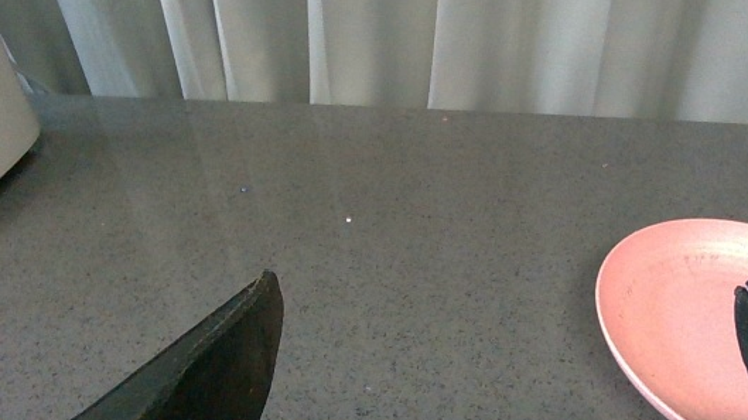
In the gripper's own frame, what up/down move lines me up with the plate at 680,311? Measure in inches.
9.0 down
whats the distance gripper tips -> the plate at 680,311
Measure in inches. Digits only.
14.5
